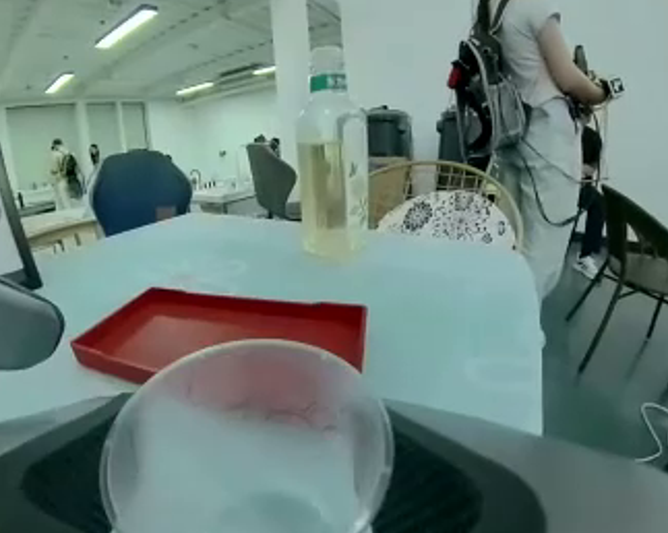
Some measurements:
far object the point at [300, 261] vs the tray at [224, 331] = point at [300, 261]
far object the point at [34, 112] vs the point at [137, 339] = point at [34, 112]
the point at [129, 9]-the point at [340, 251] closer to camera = point at [340, 251]
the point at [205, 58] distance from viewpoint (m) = 4.02
